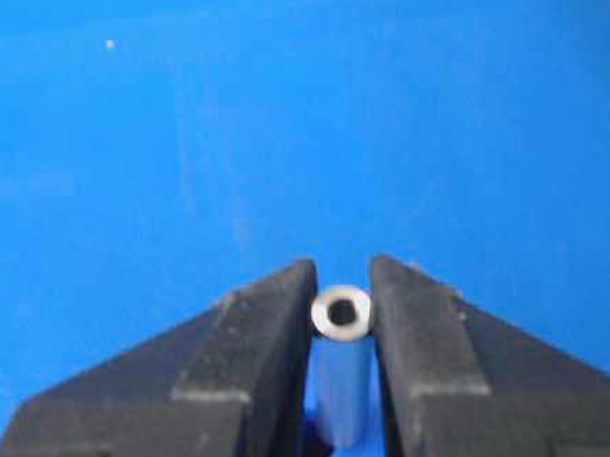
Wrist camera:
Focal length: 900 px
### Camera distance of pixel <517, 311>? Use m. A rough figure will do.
0.26 metres

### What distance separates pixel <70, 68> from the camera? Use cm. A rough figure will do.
31 centimetres

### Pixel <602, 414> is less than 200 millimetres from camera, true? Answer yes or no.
yes

